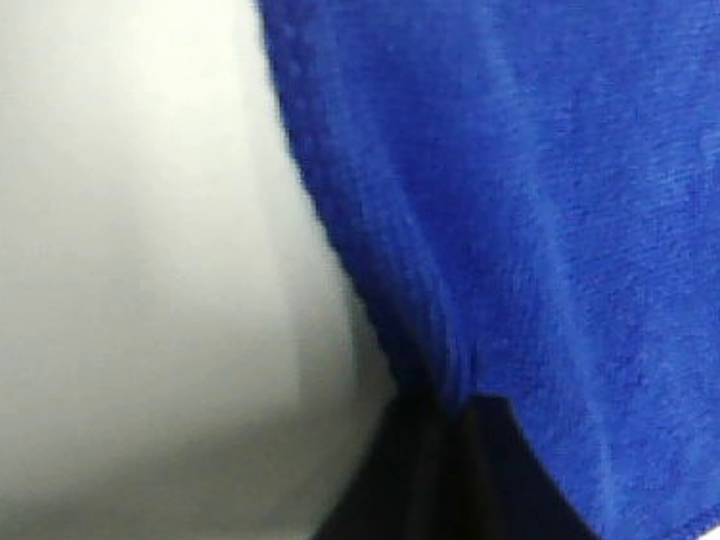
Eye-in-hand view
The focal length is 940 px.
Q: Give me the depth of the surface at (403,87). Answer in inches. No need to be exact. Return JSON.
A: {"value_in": 4}
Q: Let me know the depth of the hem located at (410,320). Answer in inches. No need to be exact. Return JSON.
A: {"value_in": 4}
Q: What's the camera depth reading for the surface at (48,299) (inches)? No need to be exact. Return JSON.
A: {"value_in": 4}
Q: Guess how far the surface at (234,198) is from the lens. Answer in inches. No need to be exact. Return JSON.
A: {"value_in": 4}
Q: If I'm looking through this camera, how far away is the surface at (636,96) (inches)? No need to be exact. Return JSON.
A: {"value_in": 5}
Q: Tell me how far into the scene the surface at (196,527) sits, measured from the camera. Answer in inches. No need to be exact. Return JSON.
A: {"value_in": 4}
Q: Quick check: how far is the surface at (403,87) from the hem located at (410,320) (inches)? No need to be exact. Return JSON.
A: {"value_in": 1}
